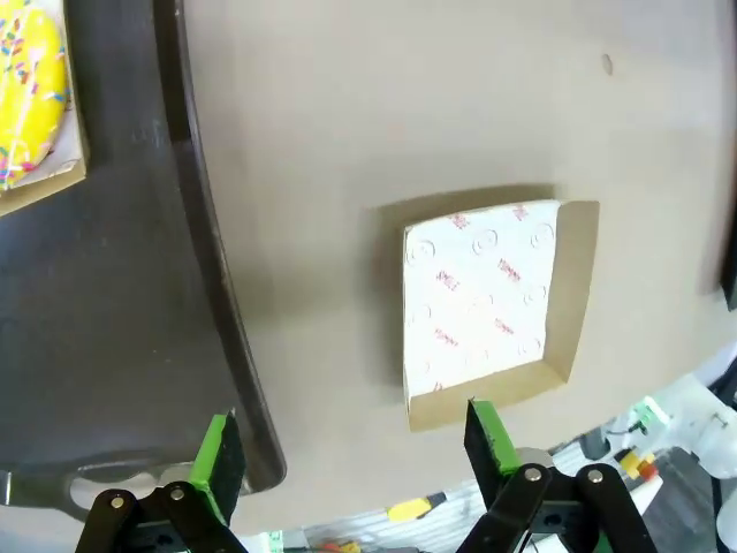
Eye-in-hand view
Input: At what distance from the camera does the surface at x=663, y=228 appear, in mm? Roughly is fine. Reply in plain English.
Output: From the viewpoint of this photo, the surface at x=663, y=228 is 307 millimeters away.
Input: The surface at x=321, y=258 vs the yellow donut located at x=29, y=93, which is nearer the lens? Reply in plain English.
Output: Looking at the surface at x=321, y=258 and the yellow donut located at x=29, y=93, what sits nearer the lens is the yellow donut located at x=29, y=93.
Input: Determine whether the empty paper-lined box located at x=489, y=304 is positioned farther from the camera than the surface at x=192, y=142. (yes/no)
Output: yes
